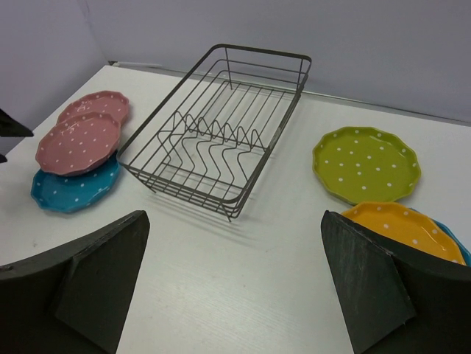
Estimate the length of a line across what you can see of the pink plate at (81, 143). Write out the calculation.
Real size ≈ 19.3 cm
Edges: (39, 164), (119, 124)
Apparent size = √((119 − 39)² + (164 − 124)²) = 89 px
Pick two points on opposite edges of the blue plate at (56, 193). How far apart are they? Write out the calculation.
Real size ≈ 18.2 cm
Edges: (32, 196), (116, 178)
Apparent size = √((116 − 32)² + (196 − 178)²) = 86 px
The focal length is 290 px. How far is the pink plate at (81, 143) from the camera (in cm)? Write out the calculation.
Depth = focal length × real size / apparent size = 290 × 19.3 / 89 = 62.9 cm
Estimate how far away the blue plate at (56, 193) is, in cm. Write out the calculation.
Depth = focal length × real size / apparent size = 290 × 18.2 / 86 = 61.4 cm
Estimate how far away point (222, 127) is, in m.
0.68
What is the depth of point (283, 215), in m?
0.53
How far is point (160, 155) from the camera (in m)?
0.66
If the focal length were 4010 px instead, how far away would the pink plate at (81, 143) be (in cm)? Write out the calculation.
Depth = focal length × real size / apparent size = 4010 × 19.3 / 89 = 869.6 cm
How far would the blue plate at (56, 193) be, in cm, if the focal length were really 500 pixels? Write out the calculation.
Depth = focal length × real size / apparent size = 500 × 18.2 / 86 = 105.8 cm
